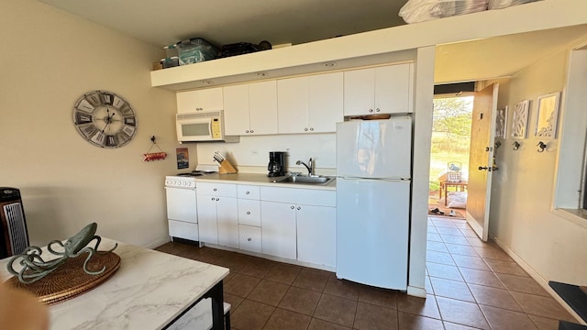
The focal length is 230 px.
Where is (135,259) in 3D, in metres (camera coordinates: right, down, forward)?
(-0.78, 0.47, 1.15)

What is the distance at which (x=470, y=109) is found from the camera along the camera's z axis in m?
4.36

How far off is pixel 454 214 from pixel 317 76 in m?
3.50

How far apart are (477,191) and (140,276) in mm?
3967

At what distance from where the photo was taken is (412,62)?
6.94ft

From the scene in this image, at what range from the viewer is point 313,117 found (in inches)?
99.4

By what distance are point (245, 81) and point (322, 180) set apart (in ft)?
4.94

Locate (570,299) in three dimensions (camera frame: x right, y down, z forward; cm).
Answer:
(120, 58, 101)

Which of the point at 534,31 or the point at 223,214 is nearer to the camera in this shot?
the point at 534,31

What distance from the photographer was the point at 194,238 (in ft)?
9.69

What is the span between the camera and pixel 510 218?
2689 millimetres

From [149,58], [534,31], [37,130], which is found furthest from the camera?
[149,58]

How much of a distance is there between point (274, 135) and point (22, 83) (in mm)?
2285

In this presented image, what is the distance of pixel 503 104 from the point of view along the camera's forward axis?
2.95 metres

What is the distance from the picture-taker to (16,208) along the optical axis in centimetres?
166

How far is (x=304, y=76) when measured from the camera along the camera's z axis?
254cm

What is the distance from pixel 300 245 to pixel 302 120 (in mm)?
1333

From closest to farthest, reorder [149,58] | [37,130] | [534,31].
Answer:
[534,31], [37,130], [149,58]

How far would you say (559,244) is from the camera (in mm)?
1938

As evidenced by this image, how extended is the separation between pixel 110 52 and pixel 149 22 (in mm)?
563

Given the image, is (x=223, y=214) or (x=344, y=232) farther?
(x=223, y=214)

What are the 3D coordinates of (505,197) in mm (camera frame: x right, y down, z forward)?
(2544, 390, 2805)

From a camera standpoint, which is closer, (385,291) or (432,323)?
(432,323)
